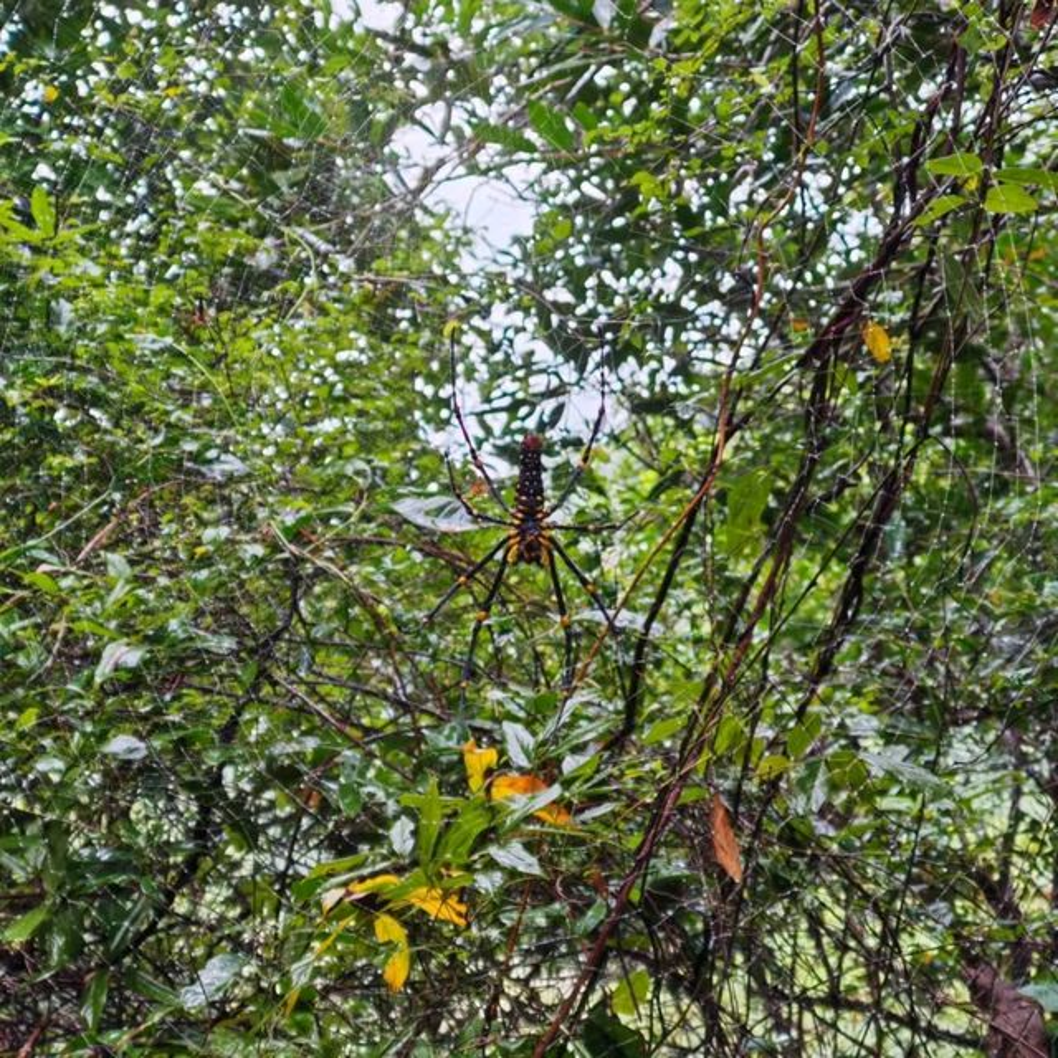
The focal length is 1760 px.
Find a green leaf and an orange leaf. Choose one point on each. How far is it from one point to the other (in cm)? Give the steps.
Green leaf: pixel (744, 511), depth ≈ 98.9 cm
Orange leaf: pixel (724, 838), depth ≈ 90.3 cm
Gap across the image ≈ 17.1 cm
Depth gap = 98.9 − 90.3 = 8.6 cm
Total distance = √(gap across the image² + depth gap²) = √(17.1² + 8.6²) = 19.1 cm
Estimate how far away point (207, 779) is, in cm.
101.3
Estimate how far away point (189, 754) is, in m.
1.02
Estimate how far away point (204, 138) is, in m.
1.18
